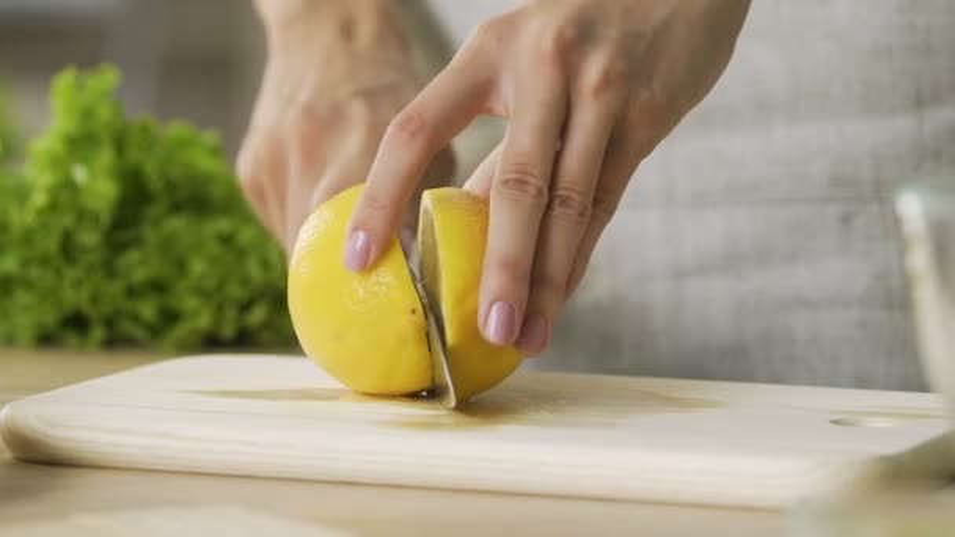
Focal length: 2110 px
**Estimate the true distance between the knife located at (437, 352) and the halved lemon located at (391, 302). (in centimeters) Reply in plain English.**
Straight-line distance, the knife located at (437, 352) to the halved lemon located at (391, 302): 2.3 centimetres.

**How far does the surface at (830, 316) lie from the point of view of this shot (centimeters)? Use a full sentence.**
The z-distance from the camera to the surface at (830, 316) is 93.3 centimetres.

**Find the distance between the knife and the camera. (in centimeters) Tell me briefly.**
The camera is separated from the knife by 71.4 centimetres.

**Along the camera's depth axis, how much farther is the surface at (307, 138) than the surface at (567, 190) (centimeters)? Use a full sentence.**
The depth gap between the surface at (567, 190) and the farther surface at (307, 138) is 17.8 centimetres.

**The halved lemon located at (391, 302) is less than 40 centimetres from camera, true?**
no

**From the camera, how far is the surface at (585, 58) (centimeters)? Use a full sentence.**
In this image, the depth of the surface at (585, 58) is roughly 73.1 centimetres.

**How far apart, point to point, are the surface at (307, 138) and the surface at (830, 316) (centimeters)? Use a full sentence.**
The distance of the surface at (307, 138) from the surface at (830, 316) is about 24.3 centimetres.

